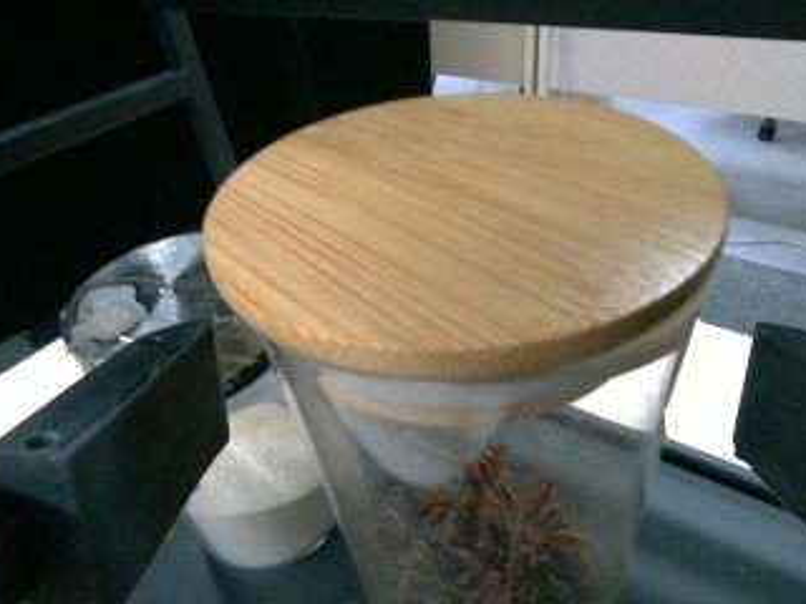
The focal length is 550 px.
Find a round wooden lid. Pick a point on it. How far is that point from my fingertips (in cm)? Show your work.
Where the fingertips would meet: at (470, 334), depth ≈ 11.2 cm
Round wooden lid: at (457, 237), depth ≈ 6.4 cm
Ahead = object depth − fingertip depth = 6.4 − 11.2 = -4.8 cm
Right of the fingertips ≈ -0.5 cm
Down from the fingertips ≈ -1.4 cm
Distance = √(ahead² + right² + down²) = √((-4.8)² + (-0.5)² + (-1.4)²) = 5.0 cm
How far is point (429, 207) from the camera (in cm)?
6.9
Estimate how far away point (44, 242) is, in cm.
103.8
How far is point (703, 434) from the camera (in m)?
0.232
